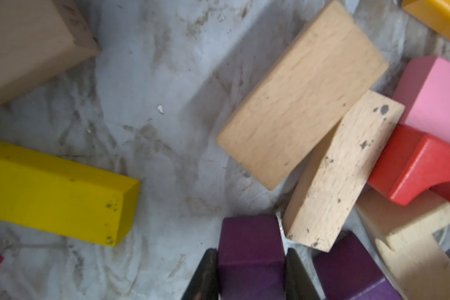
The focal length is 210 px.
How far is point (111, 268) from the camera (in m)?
0.115
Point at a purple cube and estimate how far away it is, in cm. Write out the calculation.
Location: (250, 258)
Edge pixels: (217, 265), (284, 264)
Apparent size = √((284 - 217)² + (265 - 264)²) = 67 px
True size ≈ 2.7 cm
Depth = focal length × true size / apparent size = 210 × 2.7 / 67 = 8.5 cm
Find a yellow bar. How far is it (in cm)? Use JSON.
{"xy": [22, 186], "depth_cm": 8.7}
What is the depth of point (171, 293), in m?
0.121
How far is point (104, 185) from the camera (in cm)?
9.1
